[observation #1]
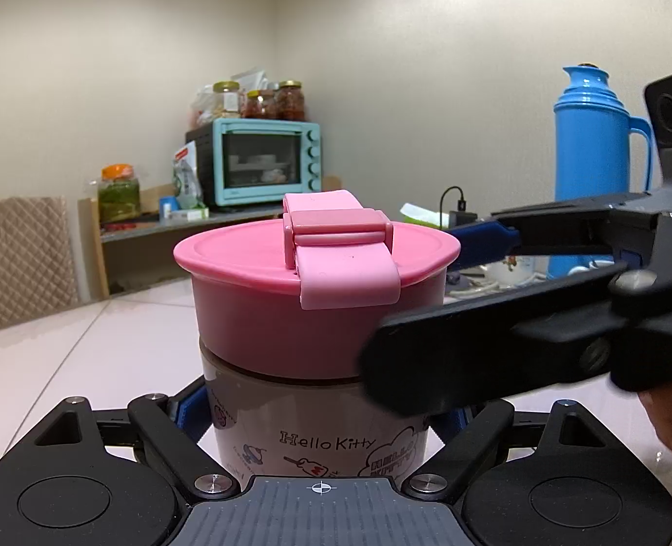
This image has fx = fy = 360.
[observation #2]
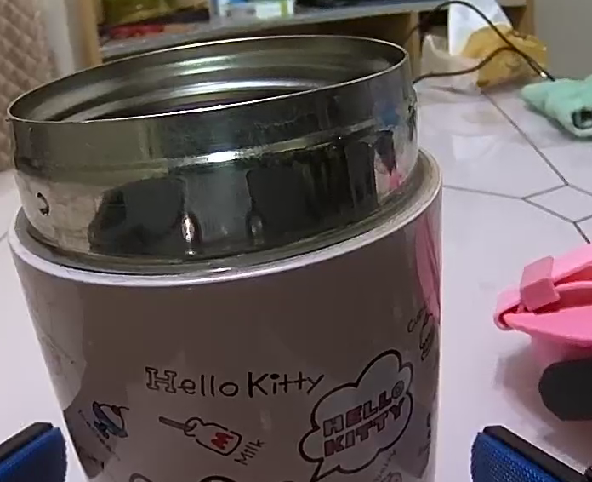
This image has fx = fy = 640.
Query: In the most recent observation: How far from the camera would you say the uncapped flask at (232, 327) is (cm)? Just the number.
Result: 9.2
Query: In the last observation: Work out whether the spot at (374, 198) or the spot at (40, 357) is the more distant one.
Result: spot at (40, 357)
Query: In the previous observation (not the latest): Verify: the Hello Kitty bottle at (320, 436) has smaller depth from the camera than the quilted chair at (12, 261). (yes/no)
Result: Yes.
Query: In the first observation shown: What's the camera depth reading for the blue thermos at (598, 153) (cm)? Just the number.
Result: 39.2
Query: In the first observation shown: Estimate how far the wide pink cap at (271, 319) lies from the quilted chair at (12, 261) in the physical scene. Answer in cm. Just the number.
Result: 116.0
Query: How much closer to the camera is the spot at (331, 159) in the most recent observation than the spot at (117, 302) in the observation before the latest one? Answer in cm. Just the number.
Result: 39.0
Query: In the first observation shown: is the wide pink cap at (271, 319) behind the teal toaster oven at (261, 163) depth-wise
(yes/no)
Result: No.
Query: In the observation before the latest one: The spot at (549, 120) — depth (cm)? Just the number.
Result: 81.3
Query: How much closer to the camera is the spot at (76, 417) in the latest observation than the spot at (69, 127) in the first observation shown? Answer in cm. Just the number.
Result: 81.8
